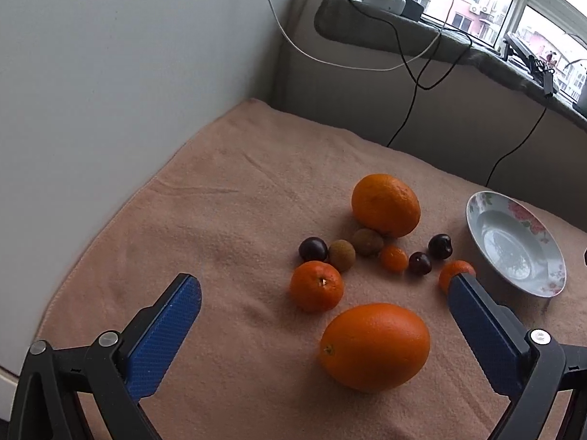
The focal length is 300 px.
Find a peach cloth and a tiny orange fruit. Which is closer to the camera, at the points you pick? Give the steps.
Peach cloth: at (247, 408), depth: about 14.5 cm
Tiny orange fruit: at (316, 287), depth: about 20.3 cm
Depths: 14.5 < 20.3
Answer: peach cloth
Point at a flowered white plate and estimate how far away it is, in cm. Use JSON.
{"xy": [508, 235], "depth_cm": 35.5}
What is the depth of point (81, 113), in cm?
14.2
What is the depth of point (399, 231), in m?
0.281
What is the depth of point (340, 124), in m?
0.589
